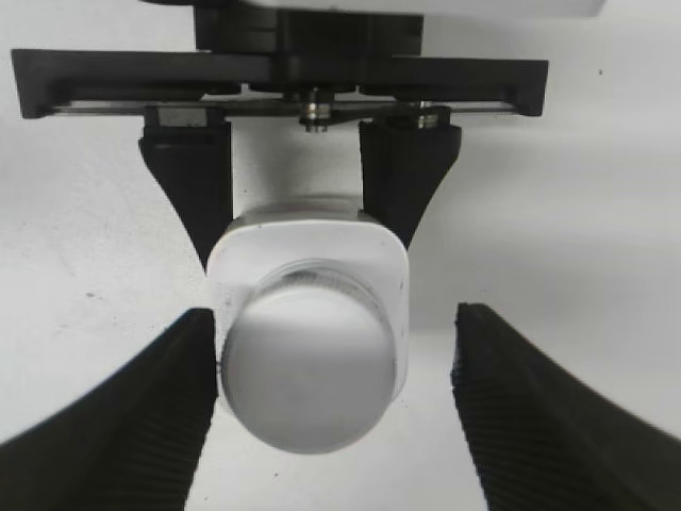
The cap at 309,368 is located 11 millimetres from the end effector's fingertips.
